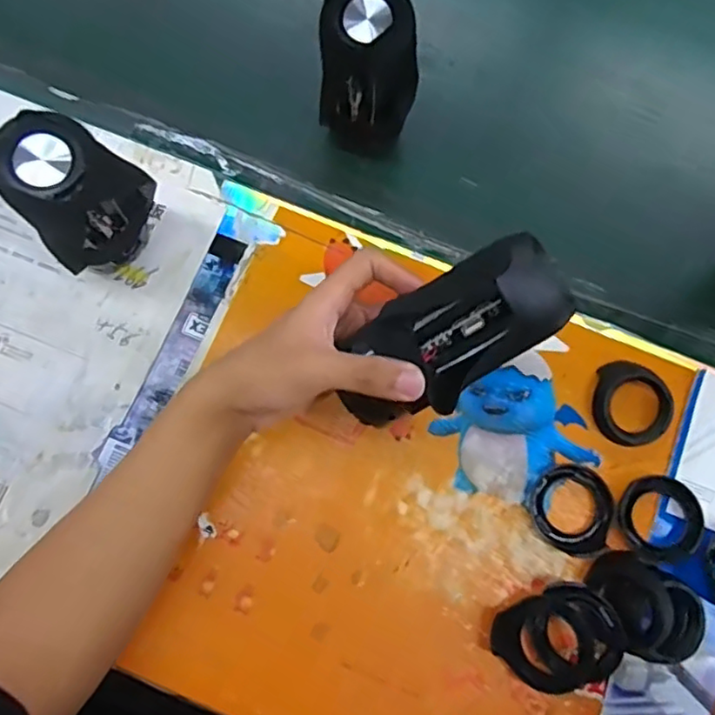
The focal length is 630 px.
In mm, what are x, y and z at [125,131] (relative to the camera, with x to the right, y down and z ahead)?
(-198, -193, 540)

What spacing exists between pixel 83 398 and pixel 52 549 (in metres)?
0.128

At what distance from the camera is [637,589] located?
1.450 feet

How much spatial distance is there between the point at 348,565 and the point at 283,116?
1.911 feet

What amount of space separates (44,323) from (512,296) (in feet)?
1.207

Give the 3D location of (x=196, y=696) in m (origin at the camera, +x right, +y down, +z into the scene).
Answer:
(-0.113, 0.237, 0.439)

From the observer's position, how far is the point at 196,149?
53.4cm

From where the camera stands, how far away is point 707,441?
0.495 metres

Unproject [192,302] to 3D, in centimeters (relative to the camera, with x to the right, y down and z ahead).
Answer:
(-13.3, -4.4, 50.9)

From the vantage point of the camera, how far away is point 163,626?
44.8 centimetres

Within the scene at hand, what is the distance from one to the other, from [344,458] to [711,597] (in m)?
0.284

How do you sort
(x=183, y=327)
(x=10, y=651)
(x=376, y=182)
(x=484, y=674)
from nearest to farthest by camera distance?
(x=10, y=651), (x=484, y=674), (x=183, y=327), (x=376, y=182)

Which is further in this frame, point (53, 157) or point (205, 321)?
point (205, 321)

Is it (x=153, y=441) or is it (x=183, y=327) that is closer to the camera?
(x=153, y=441)

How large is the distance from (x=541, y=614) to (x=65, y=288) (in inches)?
17.40

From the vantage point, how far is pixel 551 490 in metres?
0.481

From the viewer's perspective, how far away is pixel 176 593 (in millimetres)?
455

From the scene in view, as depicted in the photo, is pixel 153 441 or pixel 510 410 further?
pixel 510 410

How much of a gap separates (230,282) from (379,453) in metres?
0.182

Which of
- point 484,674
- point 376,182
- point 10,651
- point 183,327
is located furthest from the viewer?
point 376,182

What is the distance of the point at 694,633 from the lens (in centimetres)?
44.6

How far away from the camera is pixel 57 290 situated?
0.508 meters

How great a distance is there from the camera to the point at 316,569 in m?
0.464
